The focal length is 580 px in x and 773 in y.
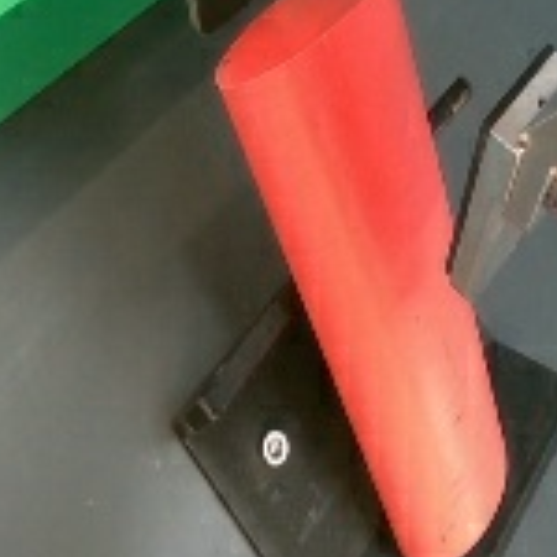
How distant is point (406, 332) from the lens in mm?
163

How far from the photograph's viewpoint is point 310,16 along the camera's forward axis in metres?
0.135

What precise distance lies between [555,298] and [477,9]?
121 millimetres

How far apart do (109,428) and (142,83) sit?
0.342ft

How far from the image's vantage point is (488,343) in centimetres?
25.4

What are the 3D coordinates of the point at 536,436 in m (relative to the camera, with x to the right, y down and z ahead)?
(0.100, 0.046, 0.222)

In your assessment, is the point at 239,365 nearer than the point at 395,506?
Yes

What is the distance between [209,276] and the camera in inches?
9.17

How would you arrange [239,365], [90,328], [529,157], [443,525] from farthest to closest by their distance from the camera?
[90,328], [443,525], [239,365], [529,157]

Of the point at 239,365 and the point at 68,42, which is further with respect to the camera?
the point at 68,42

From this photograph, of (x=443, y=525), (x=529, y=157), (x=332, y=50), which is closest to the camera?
(x=529, y=157)

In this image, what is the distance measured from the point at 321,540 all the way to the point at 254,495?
0.094 feet

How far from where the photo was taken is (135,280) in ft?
0.738

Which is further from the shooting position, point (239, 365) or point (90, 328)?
point (90, 328)

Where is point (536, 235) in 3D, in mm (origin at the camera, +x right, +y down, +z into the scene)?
(128, -16, 280)

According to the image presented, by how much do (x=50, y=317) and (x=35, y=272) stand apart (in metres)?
0.014

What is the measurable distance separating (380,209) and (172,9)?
14.7 cm

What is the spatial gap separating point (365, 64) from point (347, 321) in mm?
53

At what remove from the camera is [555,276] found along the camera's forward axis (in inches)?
11.00

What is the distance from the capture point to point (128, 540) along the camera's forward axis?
0.685 feet

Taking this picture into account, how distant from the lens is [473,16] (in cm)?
29.5

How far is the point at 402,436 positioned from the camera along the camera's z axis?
0.587ft

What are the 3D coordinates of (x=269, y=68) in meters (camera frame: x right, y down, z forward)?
(-0.002, -0.035, 0.126)
